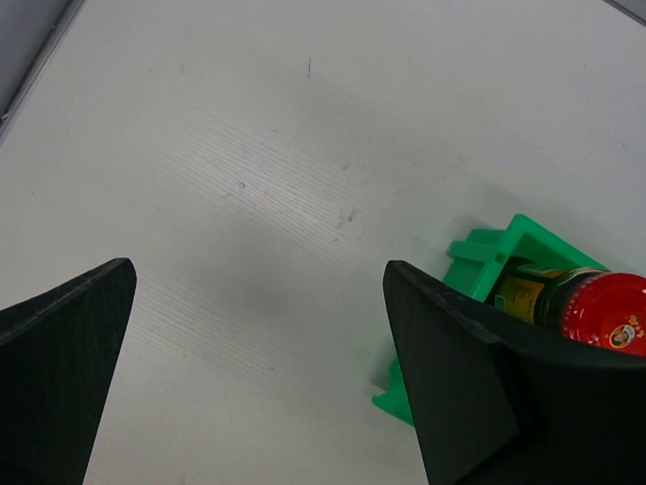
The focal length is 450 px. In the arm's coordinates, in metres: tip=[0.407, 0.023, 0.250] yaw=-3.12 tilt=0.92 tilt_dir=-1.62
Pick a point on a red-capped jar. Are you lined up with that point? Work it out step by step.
Red-capped jar: at (593, 307)
Where the gripper would land if lowered vertically: (247, 247)
Gap right in the picture ≈ 0.194 m
Gap up in the picture ≈ -0.030 m
Picture right, in the arm's axes = (cos(yaw), sin(yaw)) = (cos(-3.12), sin(-3.12)) = (-1.000, -0.022)
Picture up, in the arm's axes = (-sin(yaw), cos(yaw)) = (0.022, -1.000)
Move = gap right * picture right + gap up * picture up = 0.194 * (-1.000, -0.022) + (-0.030) * (0.022, -1.000) = (-0.195, 0.026) m
Target = tip + move = (0.407, 0.023) + (-0.195, 0.026) = (0.212, 0.049) m
Distance to move = sqrt((-0.195)^2 + 0.026^2) = 0.197 m
Lined up (within 0.02 m)? 0.197 >= 0.02, so no
